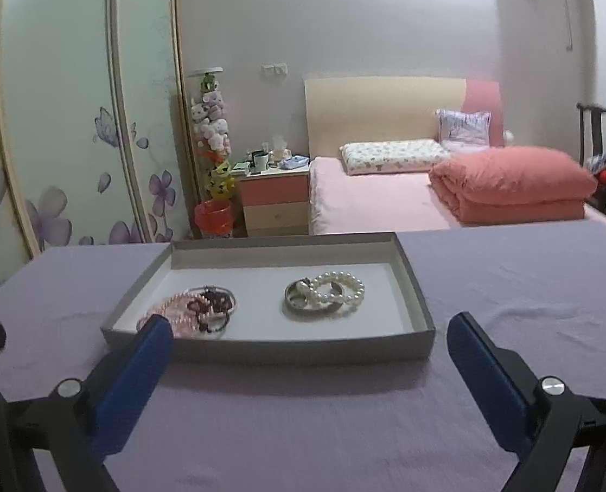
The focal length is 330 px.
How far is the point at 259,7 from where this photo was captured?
1.846 meters

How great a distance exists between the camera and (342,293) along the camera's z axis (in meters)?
0.373

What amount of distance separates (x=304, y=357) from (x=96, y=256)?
455 millimetres

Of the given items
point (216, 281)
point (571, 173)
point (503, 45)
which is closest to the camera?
point (216, 281)

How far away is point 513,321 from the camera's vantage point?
293 mm

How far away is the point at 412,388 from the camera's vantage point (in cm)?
24.7

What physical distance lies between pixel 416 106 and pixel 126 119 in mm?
1813

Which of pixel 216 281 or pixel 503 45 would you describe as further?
pixel 503 45

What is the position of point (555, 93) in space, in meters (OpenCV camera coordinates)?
(2.088, -1.230, 1.948)

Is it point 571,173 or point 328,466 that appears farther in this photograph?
point 571,173

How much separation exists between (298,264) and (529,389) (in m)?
0.388

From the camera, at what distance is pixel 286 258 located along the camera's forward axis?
45.2cm

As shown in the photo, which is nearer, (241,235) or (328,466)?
(328,466)

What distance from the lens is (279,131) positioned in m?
2.227

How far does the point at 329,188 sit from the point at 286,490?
1597 mm

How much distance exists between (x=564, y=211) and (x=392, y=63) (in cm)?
152.5

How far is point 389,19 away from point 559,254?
2.154m

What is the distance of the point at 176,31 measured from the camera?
1.868m

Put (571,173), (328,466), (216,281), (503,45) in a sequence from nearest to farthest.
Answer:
(328,466)
(216,281)
(571,173)
(503,45)

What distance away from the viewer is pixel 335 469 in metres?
0.189

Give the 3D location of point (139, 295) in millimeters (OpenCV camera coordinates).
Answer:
(-201, 64, 373)

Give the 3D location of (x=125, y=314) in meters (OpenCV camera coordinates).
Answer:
(-0.203, 0.081, 0.339)

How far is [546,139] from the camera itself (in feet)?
6.965
